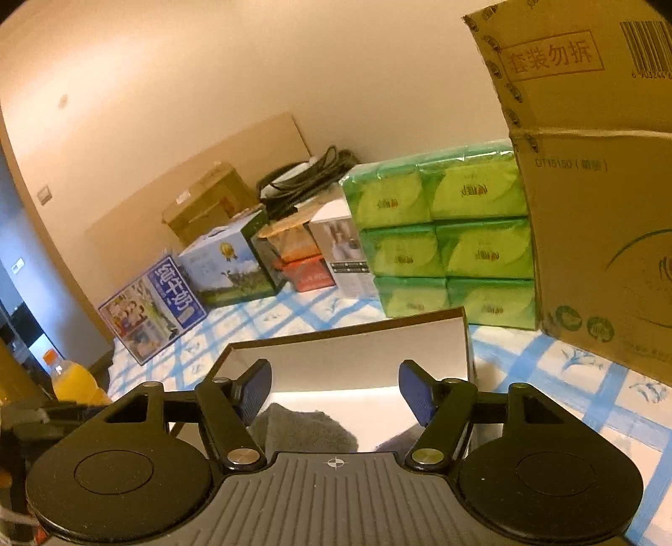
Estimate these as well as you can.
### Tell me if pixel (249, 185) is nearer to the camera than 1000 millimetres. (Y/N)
N

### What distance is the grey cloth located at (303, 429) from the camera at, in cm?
Roughly 34.9 centimetres from the viewpoint.

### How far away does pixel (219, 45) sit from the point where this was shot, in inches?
Somewhere near 52.2 inches.

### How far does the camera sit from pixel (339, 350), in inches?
I'd estimate 15.4 inches.

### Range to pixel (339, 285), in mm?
I'd estimate 646 millimetres.

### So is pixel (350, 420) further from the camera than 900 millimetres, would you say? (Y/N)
N

